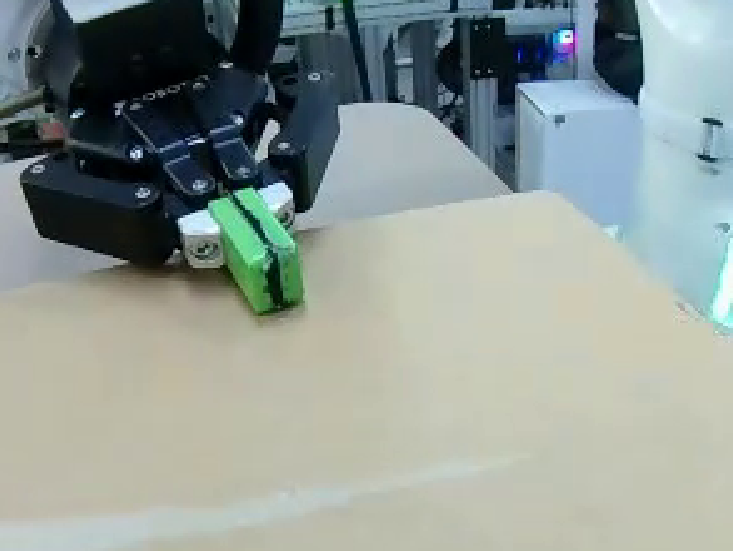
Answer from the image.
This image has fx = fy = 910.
From the look of it, point (266, 439) is 228 millimetres from the camera.
From point (336, 434) to point (266, 439) it is 18 millimetres.
Measured point to point, point (406, 179) and point (353, 344) are 393 millimetres apart.
